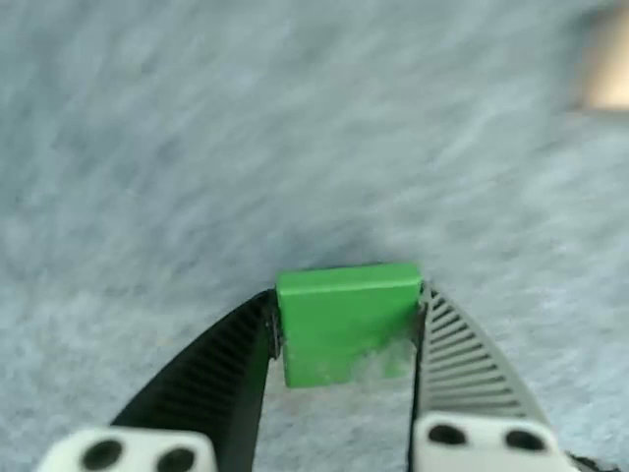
How much distance lies between the surface at column 566, row 417 and the surface at column 194, row 393, point to point, in millimeters?
164mm
How far is the surface at column 223, row 423 to the surface at column 287, row 199, in millimeters?
51mm
Estimate how far from the lens the surface at column 287, row 199 is. Answer in millimeters.
106mm
Which is the more distant of the surface at column 223, row 423 and the surface at column 173, row 256?
the surface at column 173, row 256
With the surface at column 194, row 393 as zero, what's the depth of the surface at column 488, row 219, in millimeters?
28mm
